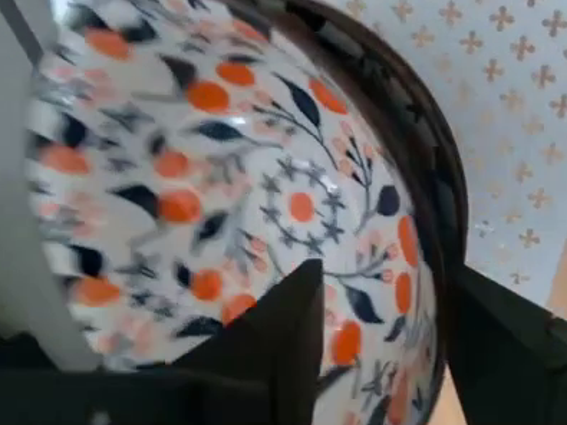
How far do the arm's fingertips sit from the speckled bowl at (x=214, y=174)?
7 centimeters
